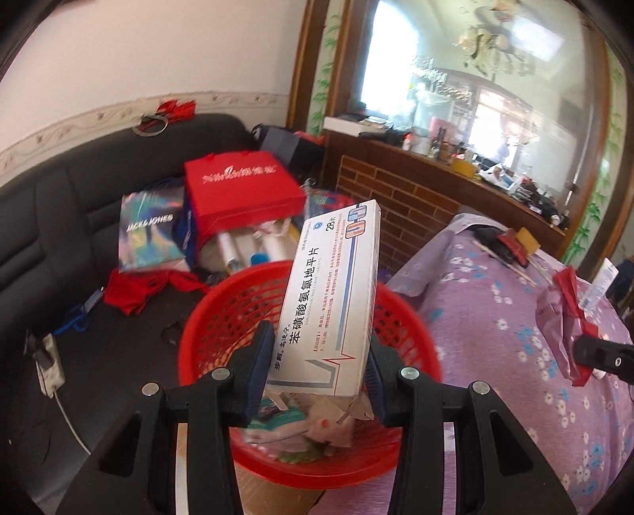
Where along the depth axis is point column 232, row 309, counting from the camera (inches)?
8.3 inches from the camera.
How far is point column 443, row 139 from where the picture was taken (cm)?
It's about 85.0 centimetres away.
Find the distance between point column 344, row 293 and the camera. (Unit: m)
It's roughly 0.105 metres from the lens.
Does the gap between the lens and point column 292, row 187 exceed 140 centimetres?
No.
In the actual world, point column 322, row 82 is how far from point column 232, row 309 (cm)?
approx 132.8 centimetres
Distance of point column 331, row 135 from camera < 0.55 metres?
No.
